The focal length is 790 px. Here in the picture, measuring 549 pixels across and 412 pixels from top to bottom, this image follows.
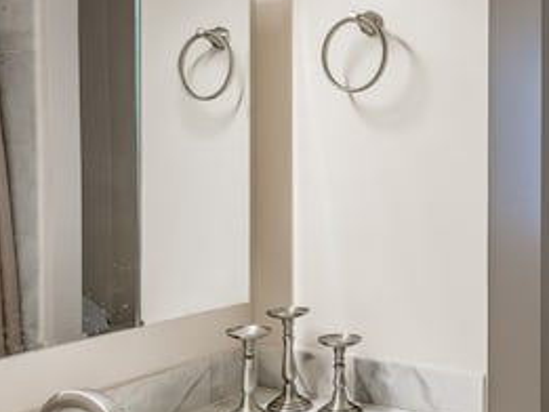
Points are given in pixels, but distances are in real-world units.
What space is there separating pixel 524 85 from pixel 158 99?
838 mm

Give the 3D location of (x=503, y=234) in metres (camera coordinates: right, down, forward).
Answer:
(0.51, 0.07, 1.72)

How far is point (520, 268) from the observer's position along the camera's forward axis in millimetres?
1810

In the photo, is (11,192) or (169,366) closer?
(11,192)

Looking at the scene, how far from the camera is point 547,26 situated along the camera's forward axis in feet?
9.24

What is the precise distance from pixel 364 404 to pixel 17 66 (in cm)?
102

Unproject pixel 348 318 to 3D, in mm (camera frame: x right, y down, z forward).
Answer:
(176, 263, 1870)

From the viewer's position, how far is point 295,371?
1926 millimetres

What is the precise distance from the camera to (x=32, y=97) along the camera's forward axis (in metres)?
1.50

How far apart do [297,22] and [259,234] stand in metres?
0.54

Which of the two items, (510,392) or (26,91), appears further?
(510,392)

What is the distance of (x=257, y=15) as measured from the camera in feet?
6.60

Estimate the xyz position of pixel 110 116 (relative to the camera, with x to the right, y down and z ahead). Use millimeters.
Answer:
(-318, -180, 1651)

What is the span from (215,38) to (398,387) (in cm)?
90

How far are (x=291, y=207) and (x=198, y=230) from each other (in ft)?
0.80

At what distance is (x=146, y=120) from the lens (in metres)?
1.73

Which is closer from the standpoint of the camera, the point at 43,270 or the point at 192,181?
the point at 43,270

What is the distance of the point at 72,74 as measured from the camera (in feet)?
5.16

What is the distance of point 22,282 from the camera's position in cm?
151

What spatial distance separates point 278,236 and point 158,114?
1.48 feet

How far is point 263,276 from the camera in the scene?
204 cm
